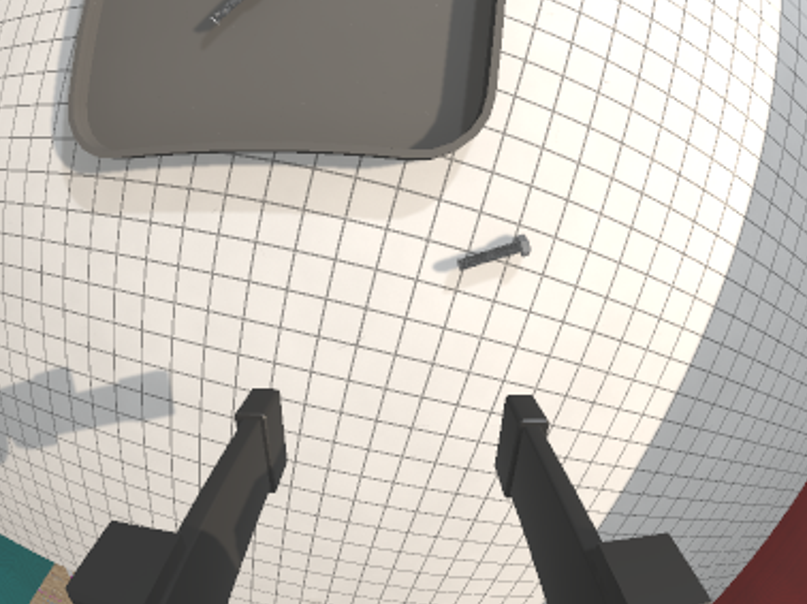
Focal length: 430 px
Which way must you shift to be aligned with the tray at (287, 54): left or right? Left, I think.
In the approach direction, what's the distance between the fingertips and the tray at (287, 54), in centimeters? Around 8.9 centimeters forward.
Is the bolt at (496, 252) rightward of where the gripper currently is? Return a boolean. True
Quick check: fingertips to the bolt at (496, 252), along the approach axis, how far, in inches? 3.5 inches from the fingertips.
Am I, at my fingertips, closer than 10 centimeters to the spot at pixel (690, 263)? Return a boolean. False
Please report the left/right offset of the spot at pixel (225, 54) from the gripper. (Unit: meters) Around 0.078 meters left.
